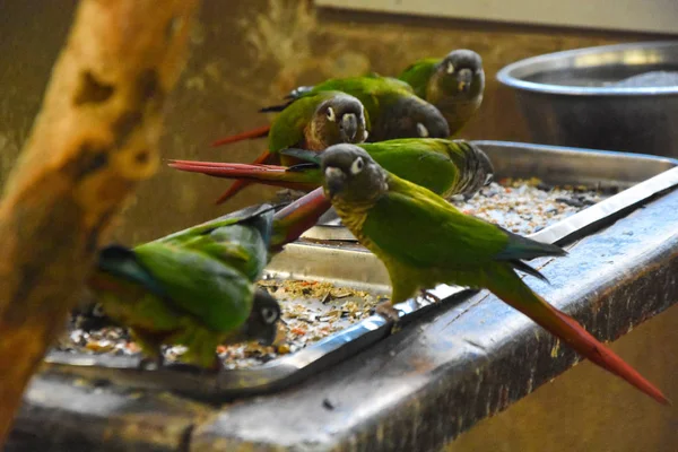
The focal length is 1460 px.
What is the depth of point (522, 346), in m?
0.83
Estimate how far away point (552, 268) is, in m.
0.95
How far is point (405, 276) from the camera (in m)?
0.84
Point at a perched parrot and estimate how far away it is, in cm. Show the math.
Pixel: (448, 250)
Opposite edges: (322, 168), (665, 399)
Apparent size = √((665 − 322)² + (399 − 168)²) = 414 px
True size ≈ 23.5 cm
Depth = focal length × true size / apparent size = 1460 × 23.5 / 414 = 82.9 cm
